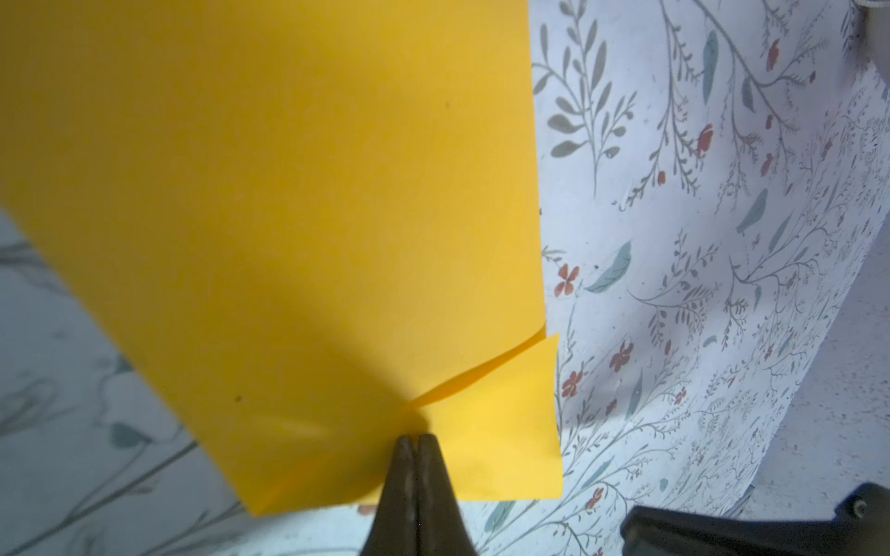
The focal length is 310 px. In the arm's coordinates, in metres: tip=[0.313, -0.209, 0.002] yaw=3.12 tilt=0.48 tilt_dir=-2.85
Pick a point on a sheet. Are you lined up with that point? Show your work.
Sheet: at (681, 369)
Going straight down, the gripper lands at: (411, 447)
Offset right in the picture ≈ 0.191 m
Offset up in the picture ≈ -0.037 m, ignoring height (the point only appears above the landing spot because of the viewpoint)
Picture right, in the arm's axes = (cos(yaw), sin(yaw)) = (cos(3.12), sin(3.12)) = (-1.000, 0.022)
Picture up, in the arm's axes = (-sin(yaw), cos(yaw)) = (-0.022, -1.000)
Move = offset right * picture right + offset up * picture up = 0.191 * (-1.000, 0.022) + (-0.037) * (-0.022, -1.000) = (-0.190, 0.041) m
Goal = tip + move = (0.313, -0.209) + (-0.190, 0.041) = (0.123, -0.168) m
Distance to move = sqrt((-0.190)^2 + 0.041^2) = 0.194 m
Lined up (within 0.02 m)? 0.194 >= 0.02, so no
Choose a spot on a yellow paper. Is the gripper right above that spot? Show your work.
Yellow paper: at (270, 172)
Going straight down, the gripper lands at: (411, 447)
Offset right in the picture ≈ -0.029 m
Offset up in the picture ≈ 0.076 m
Picture right, in the arm's axes = (cos(yaw), sin(yaw)) = (cos(3.12), sin(3.12)) = (-1.000, 0.022)
Picture up, in the arm's axes = (-sin(yaw), cos(yaw)) = (-0.022, -1.000)
Move = offset right * picture right + offset up * picture up = -0.029 * (-1.000, 0.022) + 0.076 * (-0.022, -1.000) = (0.027, -0.077) m
Goal = tip + move = (0.313, -0.209) + (0.027, -0.077) = (0.340, -0.286) m
Distance to move = sqrt(0.027^2 + (-0.077)^2) = 0.082 m
Lined up (within 0.02 m)? 0.082 >= 0.02, so no
